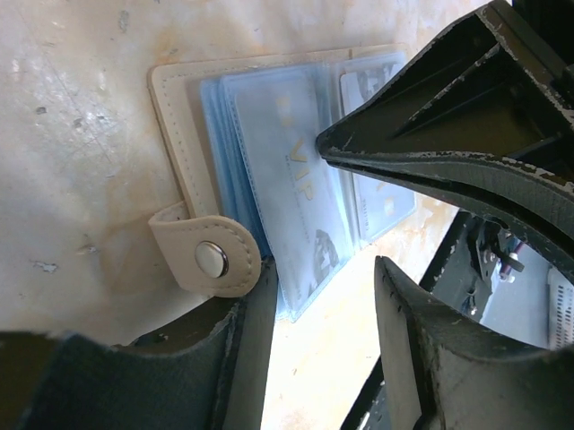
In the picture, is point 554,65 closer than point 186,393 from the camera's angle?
No

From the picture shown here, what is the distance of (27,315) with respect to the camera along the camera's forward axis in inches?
4.17

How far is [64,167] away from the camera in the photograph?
0.108 m

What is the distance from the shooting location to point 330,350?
0.672 feet

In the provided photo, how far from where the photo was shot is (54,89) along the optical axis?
105 millimetres

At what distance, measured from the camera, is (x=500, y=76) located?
0.412 ft

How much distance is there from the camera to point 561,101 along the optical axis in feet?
0.322

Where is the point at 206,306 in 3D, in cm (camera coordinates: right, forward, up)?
(-1.9, 9.7, -2.3)

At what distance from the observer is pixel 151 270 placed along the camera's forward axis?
129 millimetres

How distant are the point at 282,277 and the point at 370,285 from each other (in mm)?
90

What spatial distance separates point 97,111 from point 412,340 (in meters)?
0.102

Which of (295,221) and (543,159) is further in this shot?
(295,221)

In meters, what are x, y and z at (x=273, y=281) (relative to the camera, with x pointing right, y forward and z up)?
(-0.004, 0.132, -0.022)

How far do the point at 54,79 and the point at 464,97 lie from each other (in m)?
0.125

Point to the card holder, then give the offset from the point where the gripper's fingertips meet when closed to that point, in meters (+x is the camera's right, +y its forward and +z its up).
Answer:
[173,99], offset (-0.051, -0.020, 0.056)

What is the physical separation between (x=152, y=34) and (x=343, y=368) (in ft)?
0.607

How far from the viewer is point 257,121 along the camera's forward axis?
0.461ft

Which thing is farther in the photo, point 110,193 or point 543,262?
point 543,262
